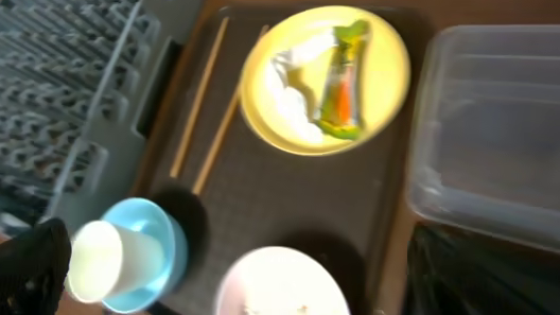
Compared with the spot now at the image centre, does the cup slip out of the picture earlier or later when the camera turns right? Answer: Earlier.
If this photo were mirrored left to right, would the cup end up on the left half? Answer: No.
